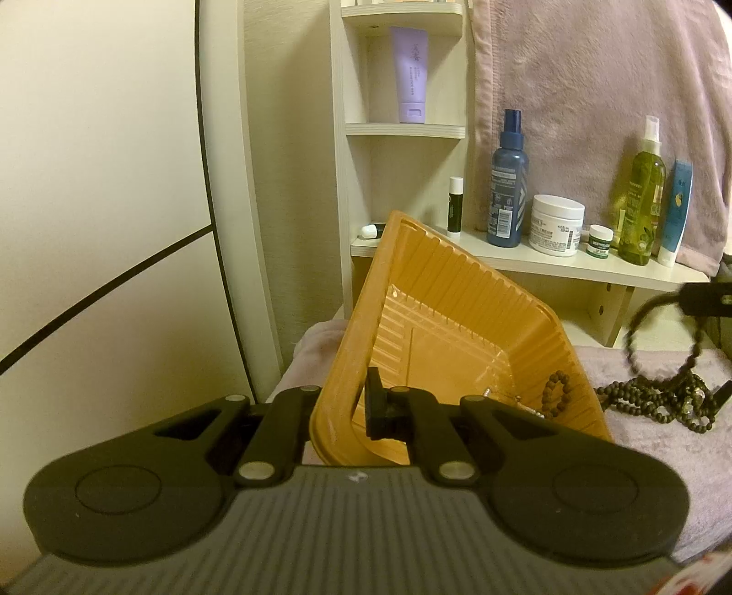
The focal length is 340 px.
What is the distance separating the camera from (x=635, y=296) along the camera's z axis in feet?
1.317

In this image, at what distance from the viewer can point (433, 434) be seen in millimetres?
74

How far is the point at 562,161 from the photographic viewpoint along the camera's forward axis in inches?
13.85

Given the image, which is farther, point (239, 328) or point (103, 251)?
point (239, 328)

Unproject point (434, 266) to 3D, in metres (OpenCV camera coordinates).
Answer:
(0.078, -0.027, 0.346)

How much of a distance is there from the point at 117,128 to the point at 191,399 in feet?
1.328

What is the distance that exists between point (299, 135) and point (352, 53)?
0.168 m

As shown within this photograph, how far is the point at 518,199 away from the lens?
34.8 centimetres

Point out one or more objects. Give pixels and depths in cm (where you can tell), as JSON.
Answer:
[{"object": "bead bracelet", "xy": [663, 334]}, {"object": "orange tray", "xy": [458, 297], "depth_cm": 35.9}, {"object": "lilac towel", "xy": [703, 488]}, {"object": "shelf", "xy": [549, 269], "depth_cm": 33.5}]

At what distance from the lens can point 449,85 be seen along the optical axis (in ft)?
1.178

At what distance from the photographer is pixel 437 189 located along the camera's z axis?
0.425 m

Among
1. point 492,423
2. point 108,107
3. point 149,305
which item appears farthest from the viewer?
point 149,305

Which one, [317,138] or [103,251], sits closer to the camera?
[103,251]

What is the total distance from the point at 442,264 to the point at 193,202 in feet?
1.162

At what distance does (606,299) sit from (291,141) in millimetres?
514

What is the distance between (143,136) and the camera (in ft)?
1.116

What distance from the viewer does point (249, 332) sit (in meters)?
0.568

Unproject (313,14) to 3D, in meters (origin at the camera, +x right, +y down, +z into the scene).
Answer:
(-0.067, -0.412, 0.374)
